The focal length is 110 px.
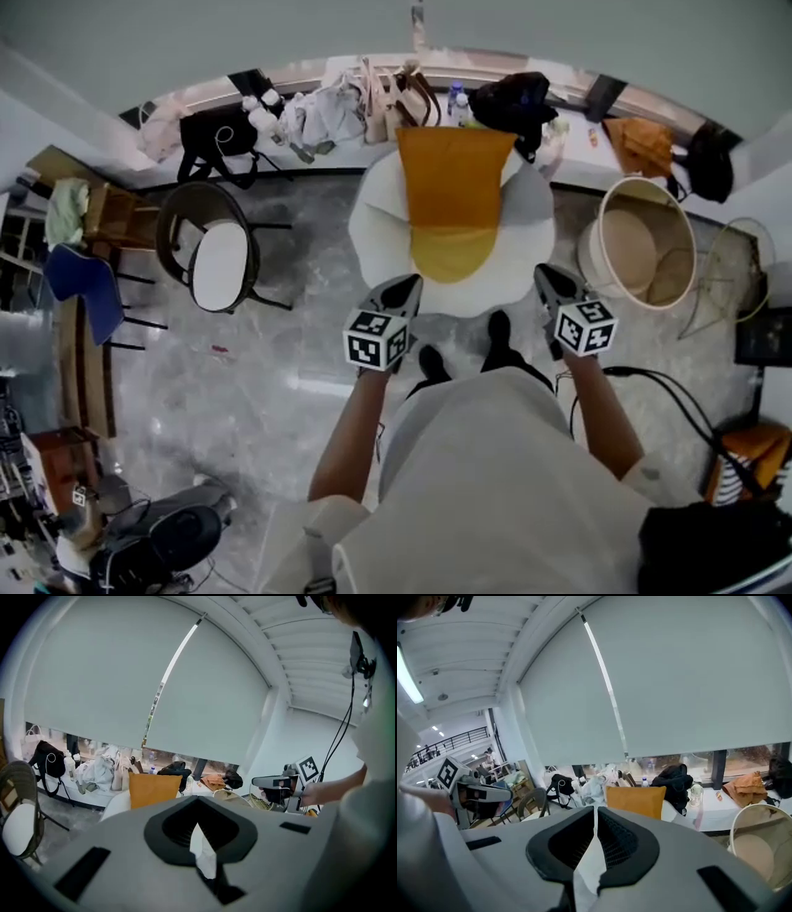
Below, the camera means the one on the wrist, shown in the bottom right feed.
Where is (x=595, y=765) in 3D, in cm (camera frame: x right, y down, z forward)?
(1.8, 19.5, 182.3)

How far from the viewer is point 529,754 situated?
6.280 feet

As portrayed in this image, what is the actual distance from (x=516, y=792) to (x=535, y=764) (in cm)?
66.7

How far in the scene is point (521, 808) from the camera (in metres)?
1.103

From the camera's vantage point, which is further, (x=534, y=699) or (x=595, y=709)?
(x=534, y=699)

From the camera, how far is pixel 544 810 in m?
0.910

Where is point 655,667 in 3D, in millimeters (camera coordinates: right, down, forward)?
(461, -656, 611)

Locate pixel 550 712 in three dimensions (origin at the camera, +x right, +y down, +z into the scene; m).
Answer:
(-0.638, -0.607, 1.407)

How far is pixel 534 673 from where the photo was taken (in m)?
1.384

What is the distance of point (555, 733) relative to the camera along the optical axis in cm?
148.2

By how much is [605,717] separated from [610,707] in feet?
0.333

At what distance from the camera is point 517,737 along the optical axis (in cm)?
195.0

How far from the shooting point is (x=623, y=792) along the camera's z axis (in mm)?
648

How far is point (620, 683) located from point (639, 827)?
39.62 inches

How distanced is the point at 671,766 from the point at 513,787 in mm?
2273

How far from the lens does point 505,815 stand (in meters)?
1.511

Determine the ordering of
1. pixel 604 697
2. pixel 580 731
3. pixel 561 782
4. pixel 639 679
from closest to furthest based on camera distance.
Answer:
pixel 639 679 → pixel 604 697 → pixel 580 731 → pixel 561 782

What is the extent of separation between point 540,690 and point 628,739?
149.1 centimetres

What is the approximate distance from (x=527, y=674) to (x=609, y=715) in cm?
182.9

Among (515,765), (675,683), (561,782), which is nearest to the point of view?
(675,683)

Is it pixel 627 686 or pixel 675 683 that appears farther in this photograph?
pixel 627 686

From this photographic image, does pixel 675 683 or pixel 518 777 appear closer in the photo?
pixel 675 683

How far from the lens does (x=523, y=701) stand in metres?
1.795
